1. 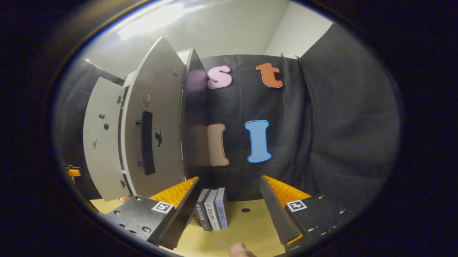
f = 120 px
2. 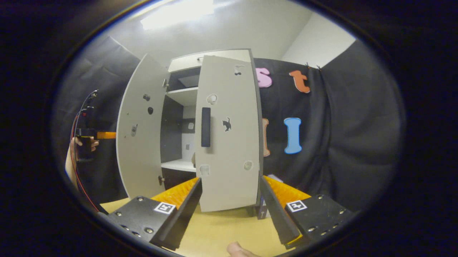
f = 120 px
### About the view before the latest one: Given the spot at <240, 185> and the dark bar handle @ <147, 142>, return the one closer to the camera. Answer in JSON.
{"estimate": "dark bar handle @ <147, 142>"}

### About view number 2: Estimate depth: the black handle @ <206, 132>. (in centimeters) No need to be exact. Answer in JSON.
{"estimate_cm": 38}

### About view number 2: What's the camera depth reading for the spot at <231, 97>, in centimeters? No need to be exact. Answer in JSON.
{"estimate_cm": 44}

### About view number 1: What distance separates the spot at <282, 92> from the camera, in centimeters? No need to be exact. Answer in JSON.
{"estimate_cm": 77}

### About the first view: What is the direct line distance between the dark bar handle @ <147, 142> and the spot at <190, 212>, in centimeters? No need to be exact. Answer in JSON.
{"estimate_cm": 24}

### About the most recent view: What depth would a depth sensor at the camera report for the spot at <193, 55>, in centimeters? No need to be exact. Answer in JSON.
{"estimate_cm": 57}

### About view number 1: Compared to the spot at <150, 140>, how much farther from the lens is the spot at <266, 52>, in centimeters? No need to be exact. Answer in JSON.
{"estimate_cm": 135}

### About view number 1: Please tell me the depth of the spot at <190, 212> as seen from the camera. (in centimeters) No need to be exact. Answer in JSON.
{"estimate_cm": 9}

